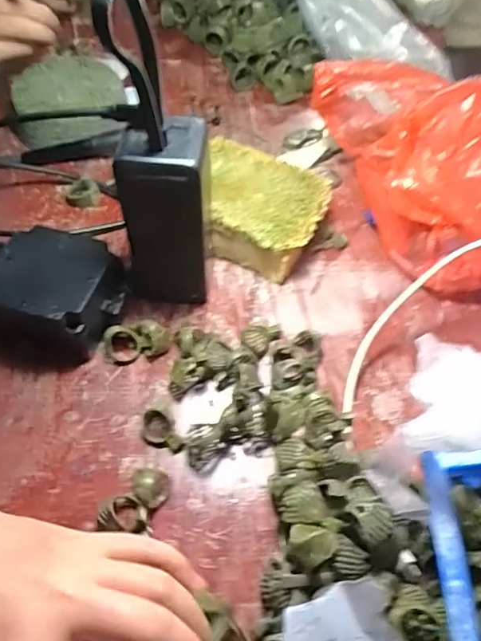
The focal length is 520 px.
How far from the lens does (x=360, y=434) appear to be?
0.347m

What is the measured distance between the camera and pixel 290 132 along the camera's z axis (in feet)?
1.777

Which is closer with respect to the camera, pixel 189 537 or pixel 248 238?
pixel 189 537

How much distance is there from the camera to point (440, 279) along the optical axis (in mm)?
405

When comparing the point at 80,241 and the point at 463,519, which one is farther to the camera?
the point at 80,241

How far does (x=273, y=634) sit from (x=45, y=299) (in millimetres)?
241

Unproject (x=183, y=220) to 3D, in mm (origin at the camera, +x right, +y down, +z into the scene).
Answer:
(-37, -66, 346)

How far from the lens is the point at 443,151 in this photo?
38.3cm

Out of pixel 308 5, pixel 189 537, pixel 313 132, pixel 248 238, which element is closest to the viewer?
pixel 189 537

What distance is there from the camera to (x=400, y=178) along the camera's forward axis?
39.6cm

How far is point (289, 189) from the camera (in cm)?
42.5

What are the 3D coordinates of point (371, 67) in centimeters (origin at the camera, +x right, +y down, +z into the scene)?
(10.7, -20.7, 43.0)

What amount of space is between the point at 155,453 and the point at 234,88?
426mm

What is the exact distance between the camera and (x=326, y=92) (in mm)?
440

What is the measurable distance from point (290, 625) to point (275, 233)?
0.868 feet

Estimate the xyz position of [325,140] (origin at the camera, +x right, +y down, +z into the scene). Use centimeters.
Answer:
(8.4, -17.7, 51.9)

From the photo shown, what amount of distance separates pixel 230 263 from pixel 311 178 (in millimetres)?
99

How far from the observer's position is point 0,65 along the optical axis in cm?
44.5

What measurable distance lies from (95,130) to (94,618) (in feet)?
1.322

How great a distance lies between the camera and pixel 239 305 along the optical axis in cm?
41.1

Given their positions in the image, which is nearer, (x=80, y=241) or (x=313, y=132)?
(x=80, y=241)

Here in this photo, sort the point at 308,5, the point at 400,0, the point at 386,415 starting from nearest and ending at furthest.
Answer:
the point at 386,415 → the point at 308,5 → the point at 400,0

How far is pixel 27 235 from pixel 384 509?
0.986 feet
